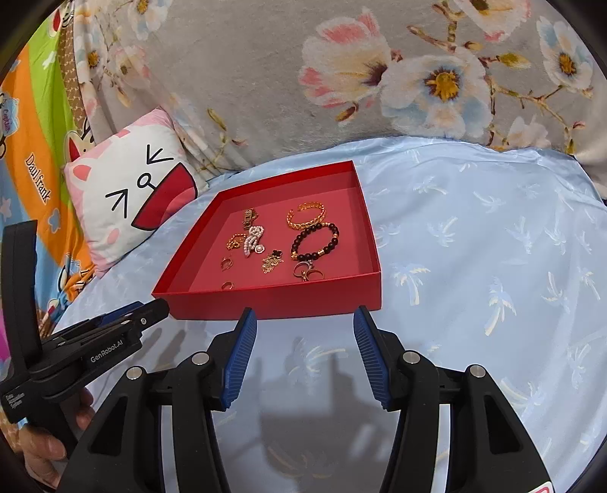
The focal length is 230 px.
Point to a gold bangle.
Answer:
[306,215]

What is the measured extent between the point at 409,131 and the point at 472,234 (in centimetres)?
27.0

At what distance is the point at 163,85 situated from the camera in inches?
15.45

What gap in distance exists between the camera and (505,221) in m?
0.21

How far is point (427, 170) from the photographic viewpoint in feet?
1.03

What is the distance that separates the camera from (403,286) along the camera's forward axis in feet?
0.69

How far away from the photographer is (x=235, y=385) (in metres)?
0.07

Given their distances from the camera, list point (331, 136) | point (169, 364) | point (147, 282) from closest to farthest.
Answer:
point (169, 364)
point (147, 282)
point (331, 136)

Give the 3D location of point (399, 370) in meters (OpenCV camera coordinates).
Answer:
(0.034, 0.041, 0.072)

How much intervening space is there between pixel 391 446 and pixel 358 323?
0.10 metres

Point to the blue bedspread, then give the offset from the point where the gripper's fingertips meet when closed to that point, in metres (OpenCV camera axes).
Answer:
[493, 266], offset (0.192, -0.025, 0.054)

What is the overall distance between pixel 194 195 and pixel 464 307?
0.56 m

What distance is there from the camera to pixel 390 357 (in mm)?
78

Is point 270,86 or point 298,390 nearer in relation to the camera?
point 298,390

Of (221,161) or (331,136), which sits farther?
(221,161)

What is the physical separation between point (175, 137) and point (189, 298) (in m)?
0.52

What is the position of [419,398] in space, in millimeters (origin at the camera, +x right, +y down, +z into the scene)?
(35, 44, 56)

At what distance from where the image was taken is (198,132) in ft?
1.63

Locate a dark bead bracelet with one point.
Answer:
(315, 241)

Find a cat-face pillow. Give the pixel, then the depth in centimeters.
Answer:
(137, 201), 42.0 centimeters

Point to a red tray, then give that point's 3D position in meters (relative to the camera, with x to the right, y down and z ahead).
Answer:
[273,300], at (-0.027, 0.039, 0.199)

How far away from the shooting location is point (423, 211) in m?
0.27
